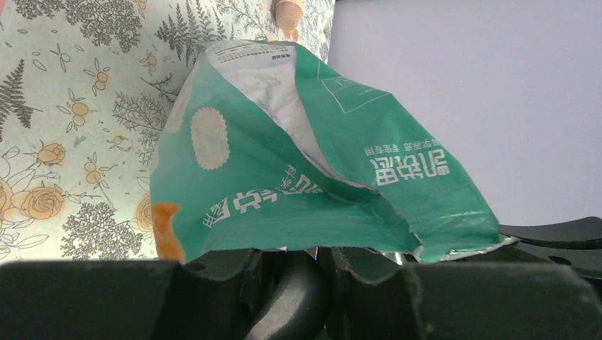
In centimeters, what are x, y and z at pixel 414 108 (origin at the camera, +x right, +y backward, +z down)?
(28.1, -76.2, -16.2)

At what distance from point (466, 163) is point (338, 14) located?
53.5cm

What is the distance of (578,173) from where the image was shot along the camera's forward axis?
0.631 meters

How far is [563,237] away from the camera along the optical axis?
0.158m

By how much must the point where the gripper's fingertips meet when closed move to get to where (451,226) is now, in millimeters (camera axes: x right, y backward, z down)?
(76, -1, 8)

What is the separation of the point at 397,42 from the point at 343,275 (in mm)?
842

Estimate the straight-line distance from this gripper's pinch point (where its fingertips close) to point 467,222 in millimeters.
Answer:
84

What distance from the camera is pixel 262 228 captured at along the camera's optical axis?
11.0cm

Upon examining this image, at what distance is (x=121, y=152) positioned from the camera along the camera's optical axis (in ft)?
0.983

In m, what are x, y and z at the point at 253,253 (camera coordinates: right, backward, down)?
(-0.014, -0.086, 0.023)

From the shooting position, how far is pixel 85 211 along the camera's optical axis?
0.272 m

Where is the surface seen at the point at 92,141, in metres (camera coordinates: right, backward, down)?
(-0.190, -0.273, -0.029)

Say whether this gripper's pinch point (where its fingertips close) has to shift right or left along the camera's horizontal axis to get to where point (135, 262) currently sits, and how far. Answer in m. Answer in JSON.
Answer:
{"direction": "left", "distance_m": 0.017}

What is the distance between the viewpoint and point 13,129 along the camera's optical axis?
220mm

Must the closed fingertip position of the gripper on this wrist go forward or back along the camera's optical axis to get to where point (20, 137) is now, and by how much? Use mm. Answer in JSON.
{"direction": "forward", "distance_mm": 76}

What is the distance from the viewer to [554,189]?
643mm

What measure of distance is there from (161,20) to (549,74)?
77.5cm

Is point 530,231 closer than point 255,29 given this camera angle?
Yes

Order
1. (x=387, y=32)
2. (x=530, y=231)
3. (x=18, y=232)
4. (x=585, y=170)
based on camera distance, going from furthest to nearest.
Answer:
(x=387, y=32)
(x=585, y=170)
(x=18, y=232)
(x=530, y=231)

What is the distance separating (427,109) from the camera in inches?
29.55

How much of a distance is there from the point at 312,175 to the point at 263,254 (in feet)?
0.216

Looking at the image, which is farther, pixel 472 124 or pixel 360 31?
pixel 360 31

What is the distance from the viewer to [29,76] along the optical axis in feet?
0.742

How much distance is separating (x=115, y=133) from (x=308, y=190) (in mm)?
237

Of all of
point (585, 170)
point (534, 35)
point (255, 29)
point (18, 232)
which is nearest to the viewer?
point (18, 232)

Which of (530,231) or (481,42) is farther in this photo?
(481,42)

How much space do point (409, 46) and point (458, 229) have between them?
0.748m
